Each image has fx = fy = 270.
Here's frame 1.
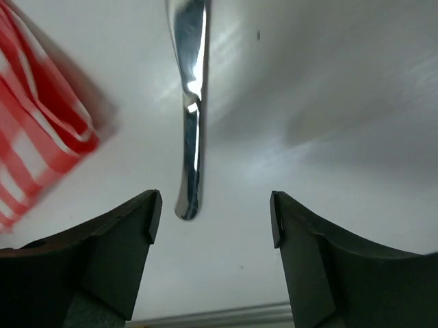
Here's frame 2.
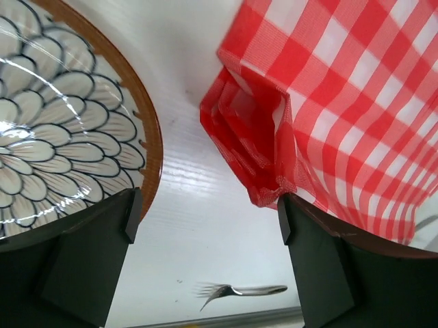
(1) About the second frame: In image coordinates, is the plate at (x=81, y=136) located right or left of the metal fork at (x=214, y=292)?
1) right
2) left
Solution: 2
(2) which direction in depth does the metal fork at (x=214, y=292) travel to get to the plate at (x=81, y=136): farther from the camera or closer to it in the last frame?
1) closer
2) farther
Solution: 1
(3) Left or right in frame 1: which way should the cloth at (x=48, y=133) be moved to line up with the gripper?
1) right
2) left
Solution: 1
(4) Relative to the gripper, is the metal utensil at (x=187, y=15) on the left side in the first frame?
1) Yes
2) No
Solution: 1
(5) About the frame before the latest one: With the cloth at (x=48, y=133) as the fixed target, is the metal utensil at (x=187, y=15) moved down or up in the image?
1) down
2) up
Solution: 1
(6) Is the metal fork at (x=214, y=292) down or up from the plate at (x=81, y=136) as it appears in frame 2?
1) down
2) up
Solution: 1
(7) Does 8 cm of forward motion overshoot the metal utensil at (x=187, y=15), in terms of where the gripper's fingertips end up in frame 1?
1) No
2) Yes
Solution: 2
